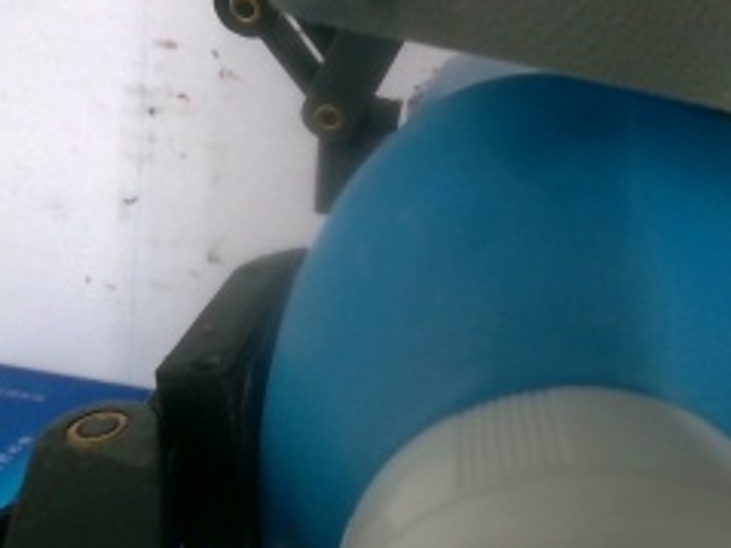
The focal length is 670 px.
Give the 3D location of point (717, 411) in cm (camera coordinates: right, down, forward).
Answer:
(3.4, 1.3, 6.1)

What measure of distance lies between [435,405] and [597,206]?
25mm

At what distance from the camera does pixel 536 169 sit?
0.219ft

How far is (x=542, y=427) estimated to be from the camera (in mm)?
56

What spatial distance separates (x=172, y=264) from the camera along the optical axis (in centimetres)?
34.2

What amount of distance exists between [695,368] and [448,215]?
2.8 cm

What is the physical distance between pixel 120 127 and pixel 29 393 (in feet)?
0.466

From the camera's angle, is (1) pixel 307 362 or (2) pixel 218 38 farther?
(2) pixel 218 38

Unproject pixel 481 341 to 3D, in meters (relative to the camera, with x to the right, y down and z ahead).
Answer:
(0.011, 0.006, 0.063)

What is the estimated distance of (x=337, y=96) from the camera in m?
0.119

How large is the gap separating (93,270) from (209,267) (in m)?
0.060

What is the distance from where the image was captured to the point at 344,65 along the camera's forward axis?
11.6 centimetres

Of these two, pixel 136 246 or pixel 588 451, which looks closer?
pixel 588 451

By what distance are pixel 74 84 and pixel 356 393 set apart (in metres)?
0.305

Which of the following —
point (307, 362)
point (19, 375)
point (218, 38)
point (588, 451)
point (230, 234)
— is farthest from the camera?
point (19, 375)

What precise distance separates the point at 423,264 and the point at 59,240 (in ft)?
1.049

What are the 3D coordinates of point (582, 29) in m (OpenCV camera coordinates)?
(0.020, -0.022, 0.058)

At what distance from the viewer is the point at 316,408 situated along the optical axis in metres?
0.072

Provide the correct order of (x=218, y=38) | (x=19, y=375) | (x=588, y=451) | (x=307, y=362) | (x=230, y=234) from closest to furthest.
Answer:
(x=588, y=451)
(x=307, y=362)
(x=218, y=38)
(x=230, y=234)
(x=19, y=375)

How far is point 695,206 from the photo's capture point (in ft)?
0.212

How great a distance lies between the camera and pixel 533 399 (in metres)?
0.060

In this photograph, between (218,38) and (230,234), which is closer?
(218,38)

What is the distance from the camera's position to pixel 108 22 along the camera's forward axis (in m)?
0.313
